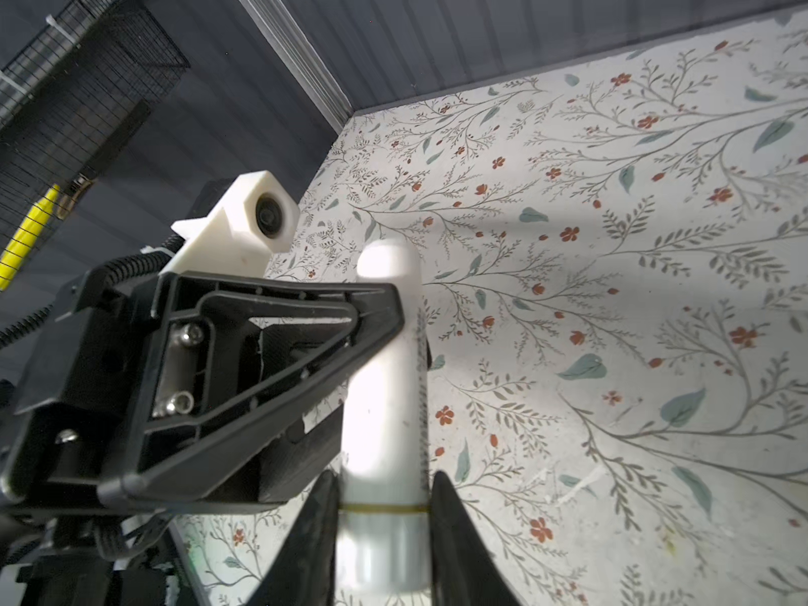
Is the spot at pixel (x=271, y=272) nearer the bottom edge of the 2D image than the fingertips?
no
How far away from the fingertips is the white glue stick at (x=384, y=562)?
~1.8 cm
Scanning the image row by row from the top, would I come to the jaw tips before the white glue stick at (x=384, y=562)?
yes
